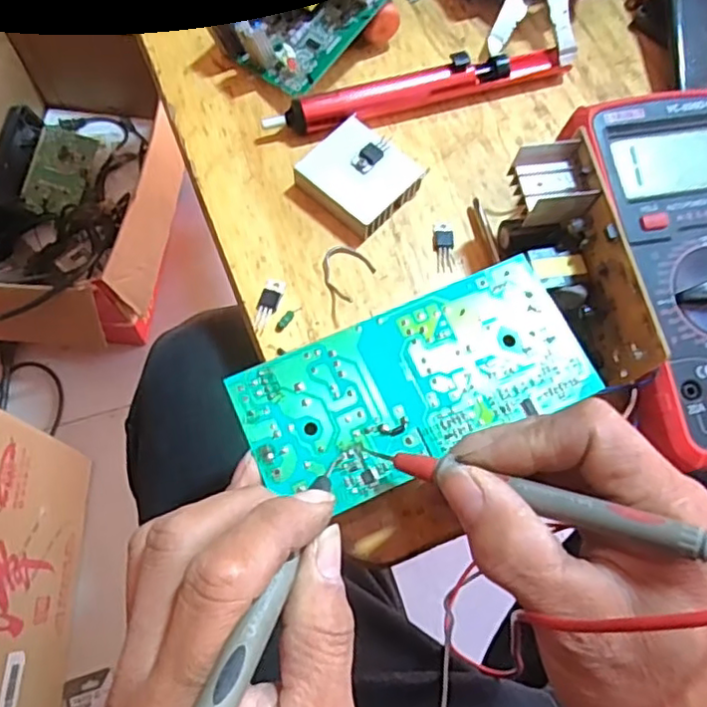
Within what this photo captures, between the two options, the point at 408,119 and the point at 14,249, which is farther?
the point at 14,249

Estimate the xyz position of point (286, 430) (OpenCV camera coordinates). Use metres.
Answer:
(-0.028, 0.033, 0.267)

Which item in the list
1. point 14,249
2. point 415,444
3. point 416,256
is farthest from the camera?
point 14,249

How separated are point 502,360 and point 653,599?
111 millimetres

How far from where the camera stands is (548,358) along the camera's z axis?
0.28 meters

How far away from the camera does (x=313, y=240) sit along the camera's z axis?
34.2cm

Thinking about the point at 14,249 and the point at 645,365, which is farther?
the point at 14,249

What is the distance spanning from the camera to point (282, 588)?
7.77 inches

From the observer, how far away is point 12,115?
2.930ft

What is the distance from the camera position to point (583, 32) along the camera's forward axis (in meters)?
0.40

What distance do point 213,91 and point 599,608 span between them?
33.4 cm

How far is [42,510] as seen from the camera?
67.7 centimetres

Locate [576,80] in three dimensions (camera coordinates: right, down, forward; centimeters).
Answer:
(13.5, -16.6, 38.5)

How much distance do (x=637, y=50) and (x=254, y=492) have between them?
35.8 centimetres

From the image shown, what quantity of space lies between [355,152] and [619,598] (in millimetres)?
248

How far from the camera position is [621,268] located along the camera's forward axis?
28.1cm

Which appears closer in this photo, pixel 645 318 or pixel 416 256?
pixel 645 318

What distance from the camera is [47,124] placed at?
95.4 cm

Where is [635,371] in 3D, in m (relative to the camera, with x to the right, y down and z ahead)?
(0.127, 0.008, 0.285)

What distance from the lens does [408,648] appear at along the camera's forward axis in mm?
362

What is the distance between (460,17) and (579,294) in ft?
0.70

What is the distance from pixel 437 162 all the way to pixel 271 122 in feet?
0.32

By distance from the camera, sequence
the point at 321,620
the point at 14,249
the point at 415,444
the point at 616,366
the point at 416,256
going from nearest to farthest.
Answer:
1. the point at 321,620
2. the point at 415,444
3. the point at 616,366
4. the point at 416,256
5. the point at 14,249
